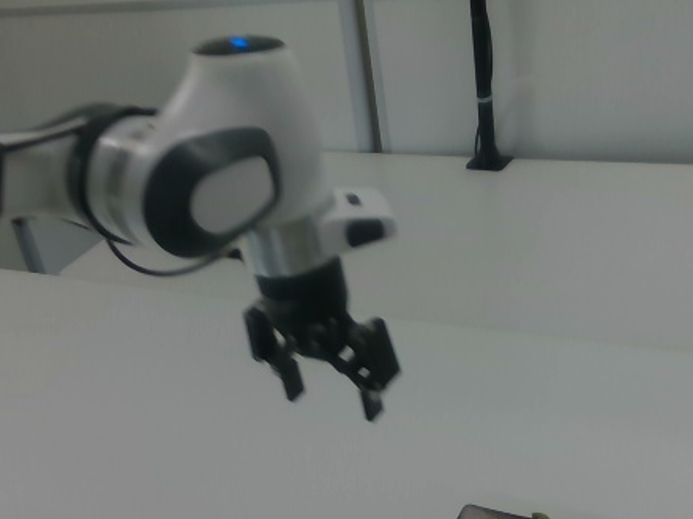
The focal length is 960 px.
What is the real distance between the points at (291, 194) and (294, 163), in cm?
2.5
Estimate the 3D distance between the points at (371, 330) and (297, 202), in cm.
13.1
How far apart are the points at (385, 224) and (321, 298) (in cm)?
8.1
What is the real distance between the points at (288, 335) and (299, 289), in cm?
7.2
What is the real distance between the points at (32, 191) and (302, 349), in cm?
27.0
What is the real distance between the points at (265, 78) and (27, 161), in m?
0.182
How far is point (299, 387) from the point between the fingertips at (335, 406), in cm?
4.4
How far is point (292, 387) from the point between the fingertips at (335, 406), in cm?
4.6
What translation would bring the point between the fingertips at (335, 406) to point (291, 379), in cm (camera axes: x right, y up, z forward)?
-4.2, 2.5, 0.7
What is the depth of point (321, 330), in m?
0.826
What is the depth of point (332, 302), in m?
0.800
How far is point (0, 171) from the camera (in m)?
0.672
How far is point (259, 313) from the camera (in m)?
0.870
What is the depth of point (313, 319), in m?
0.798
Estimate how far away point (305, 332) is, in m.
0.839
